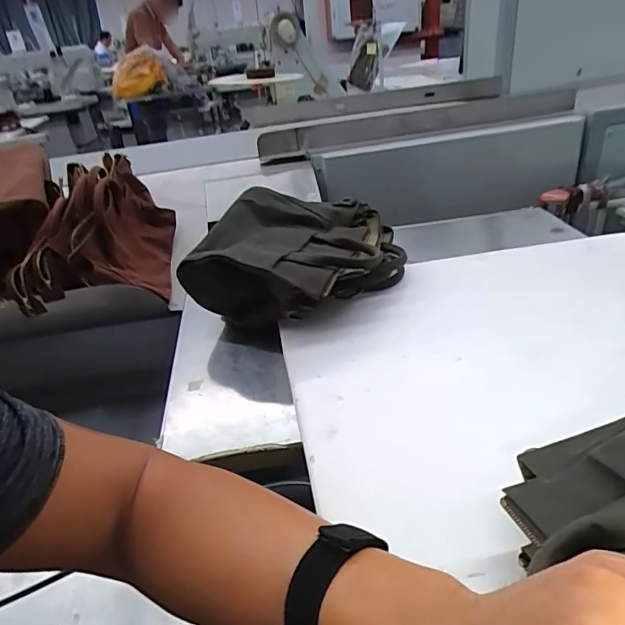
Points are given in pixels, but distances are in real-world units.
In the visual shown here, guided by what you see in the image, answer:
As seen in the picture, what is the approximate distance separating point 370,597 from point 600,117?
4.282 feet

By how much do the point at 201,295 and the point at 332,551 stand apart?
0.426 m

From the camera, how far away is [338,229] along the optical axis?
27.96 inches

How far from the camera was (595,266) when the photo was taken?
665 mm

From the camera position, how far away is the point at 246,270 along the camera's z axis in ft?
1.856

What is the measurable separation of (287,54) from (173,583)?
6.412 feet

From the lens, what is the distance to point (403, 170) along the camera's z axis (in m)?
1.245

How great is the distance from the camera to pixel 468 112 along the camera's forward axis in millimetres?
1284

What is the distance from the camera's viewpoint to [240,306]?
0.604m

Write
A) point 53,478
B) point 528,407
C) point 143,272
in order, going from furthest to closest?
point 143,272 > point 528,407 > point 53,478

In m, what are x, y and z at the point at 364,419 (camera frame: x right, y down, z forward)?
(0.052, 0.106, 0.474)

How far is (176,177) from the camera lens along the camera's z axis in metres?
1.172

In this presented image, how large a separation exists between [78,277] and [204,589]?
0.662m

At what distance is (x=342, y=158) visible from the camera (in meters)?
1.157

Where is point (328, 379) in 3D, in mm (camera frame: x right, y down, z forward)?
(17, 74, 526)

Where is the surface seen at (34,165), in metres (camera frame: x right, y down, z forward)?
(-0.525, -0.277, 0.900)

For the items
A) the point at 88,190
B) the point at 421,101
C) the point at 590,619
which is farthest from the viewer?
the point at 421,101

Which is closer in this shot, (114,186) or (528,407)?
(528,407)

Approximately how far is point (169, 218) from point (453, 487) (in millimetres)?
808

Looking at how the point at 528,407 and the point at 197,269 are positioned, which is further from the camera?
the point at 197,269

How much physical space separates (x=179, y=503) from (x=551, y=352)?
1.360 ft

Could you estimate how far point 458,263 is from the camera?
0.704m

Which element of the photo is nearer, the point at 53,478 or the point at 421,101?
the point at 53,478
